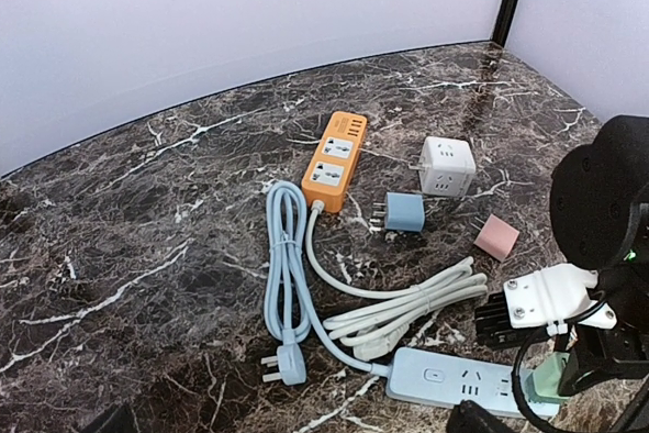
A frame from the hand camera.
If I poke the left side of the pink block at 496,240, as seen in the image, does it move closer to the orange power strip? no
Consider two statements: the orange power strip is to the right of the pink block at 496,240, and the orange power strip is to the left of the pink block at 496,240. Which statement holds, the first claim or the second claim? the second claim
